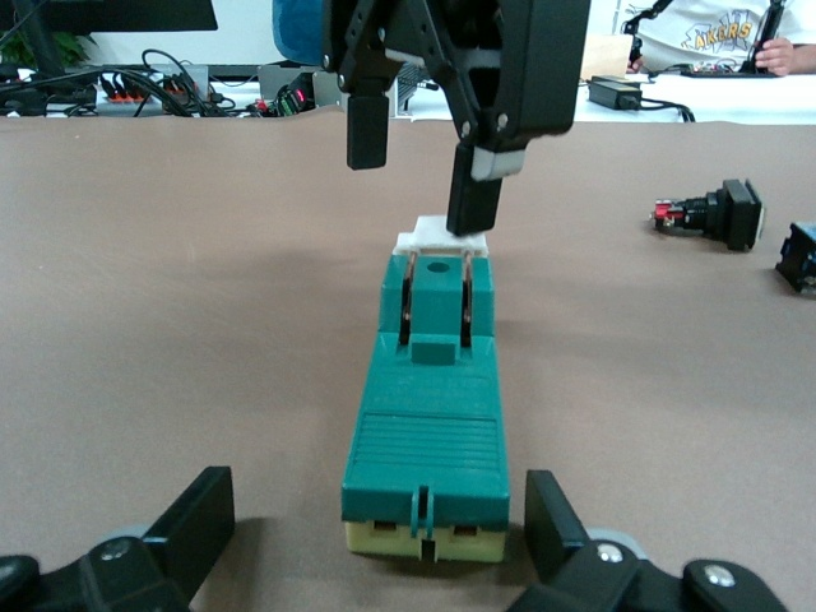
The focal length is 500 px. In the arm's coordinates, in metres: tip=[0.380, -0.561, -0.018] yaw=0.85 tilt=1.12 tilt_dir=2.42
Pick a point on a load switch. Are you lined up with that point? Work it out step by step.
Load switch: at (427, 408)
Going straight down, the gripper lands at: (380, 498)
Error right in the picture ~ 0.016 m
Error up in the picture ~ 0.000 m
Picture right, in the arm's axes = (cos(yaw), sin(yaw)) = (cos(0.85), sin(0.85)) = (0.660, 0.751)
Picture up, in the arm's axes = (-sin(yaw), cos(yaw)) = (-0.751, 0.660)
Move = error right * picture right + error up * picture up = 0.016 * (0.660, 0.751) + 0.000 * (-0.751, 0.660) = (0.011, 0.012) m
Target = tip + move = (0.380, -0.561) + (0.011, 0.012) = (0.391, -0.549) m
Length of the move = sqrt(0.011**2 + 0.012**2) = 0.016 m
Lined up (within 0.02 m)? 0.016 < 0.02, so yes
